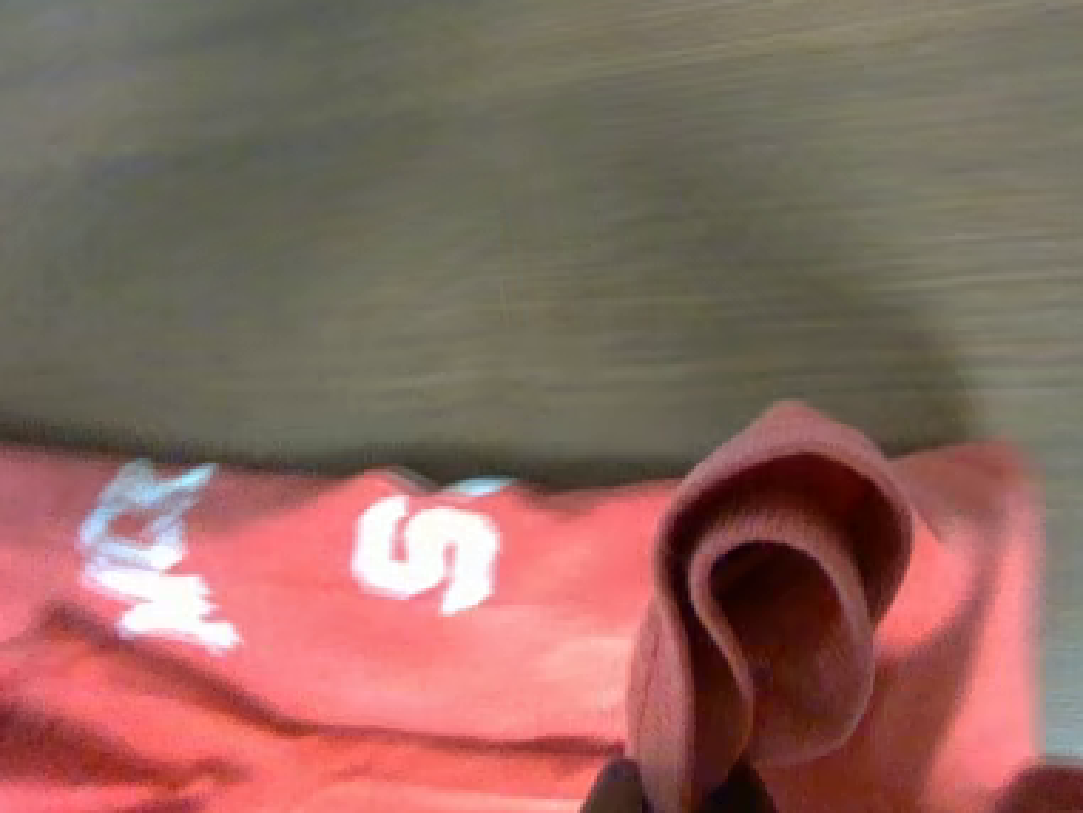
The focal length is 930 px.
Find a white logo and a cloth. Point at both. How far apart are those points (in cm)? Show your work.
White logo: pixel (129, 535), depth: about 31.9 cm
Cloth: pixel (237, 700), depth: about 32.6 cm
Difference in the image plane: about 6.8 cm
Depth difference = 32.6 - 31.9 = 0.7 cm
Distance = sqrt(difference in the image plane^2 + depth difference^2) = sqrt(6.8^2 + 0.7^2) = 6.8 cm
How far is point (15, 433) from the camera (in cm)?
37.4
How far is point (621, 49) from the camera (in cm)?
29.0
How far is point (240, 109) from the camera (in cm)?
33.3
